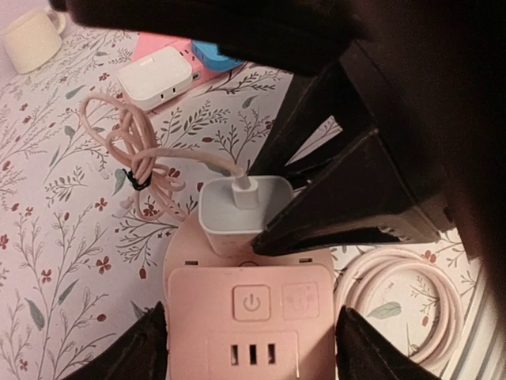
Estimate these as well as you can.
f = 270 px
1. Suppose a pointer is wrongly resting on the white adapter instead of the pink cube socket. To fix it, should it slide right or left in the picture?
right
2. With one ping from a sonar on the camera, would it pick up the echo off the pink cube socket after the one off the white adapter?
no
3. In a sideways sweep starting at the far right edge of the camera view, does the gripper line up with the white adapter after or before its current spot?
after
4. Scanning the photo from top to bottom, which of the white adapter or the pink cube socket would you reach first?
the white adapter
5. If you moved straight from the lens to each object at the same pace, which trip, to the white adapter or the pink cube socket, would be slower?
the white adapter
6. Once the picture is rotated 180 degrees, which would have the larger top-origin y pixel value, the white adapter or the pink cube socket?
the white adapter
